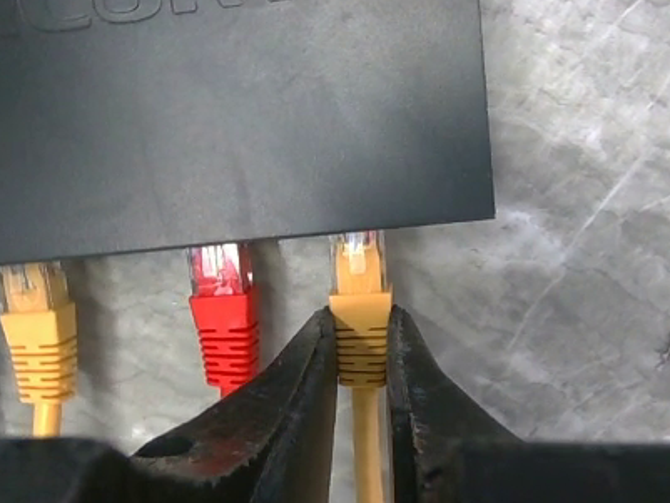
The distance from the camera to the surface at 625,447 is 3.4cm.
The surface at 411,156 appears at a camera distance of 12.6cm.
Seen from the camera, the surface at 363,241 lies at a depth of 14.0cm.
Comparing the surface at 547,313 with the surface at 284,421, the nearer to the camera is the surface at 284,421.
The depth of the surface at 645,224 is 14.4cm.
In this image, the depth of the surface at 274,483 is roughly 7.0cm.
